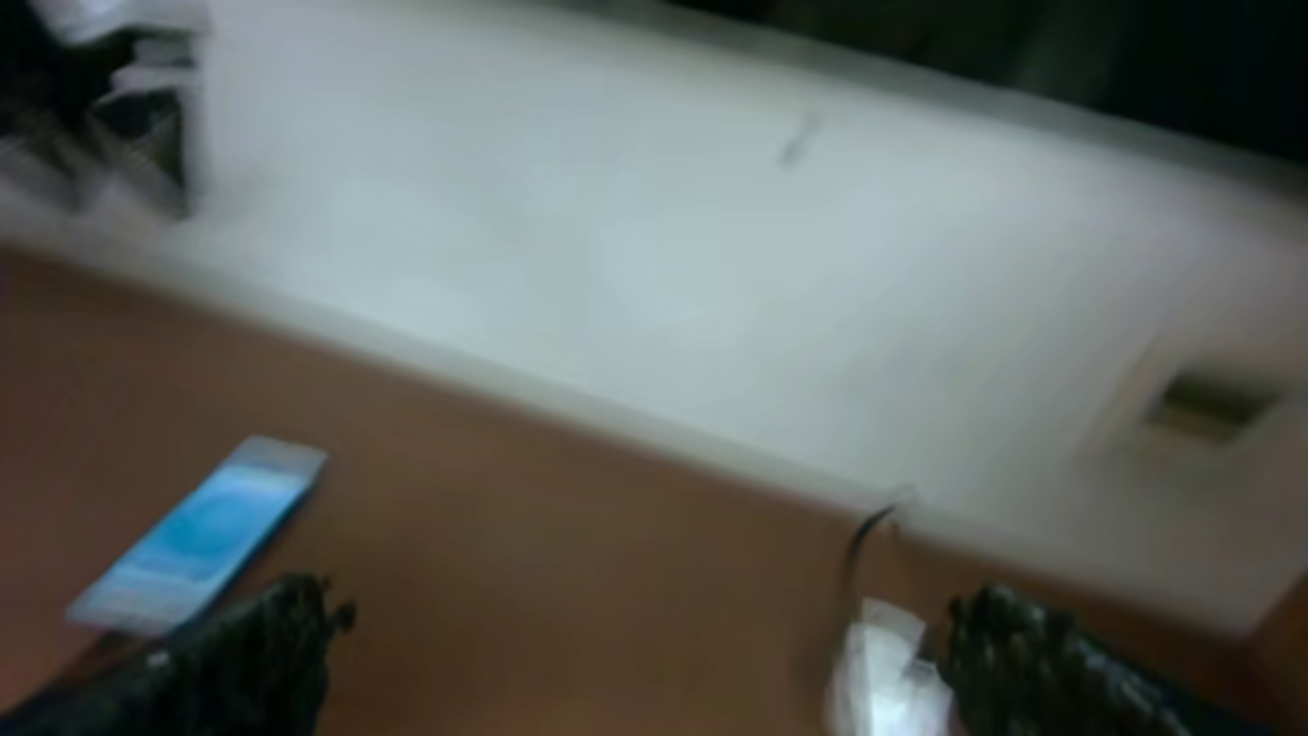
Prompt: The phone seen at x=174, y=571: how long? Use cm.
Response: 19.9 cm

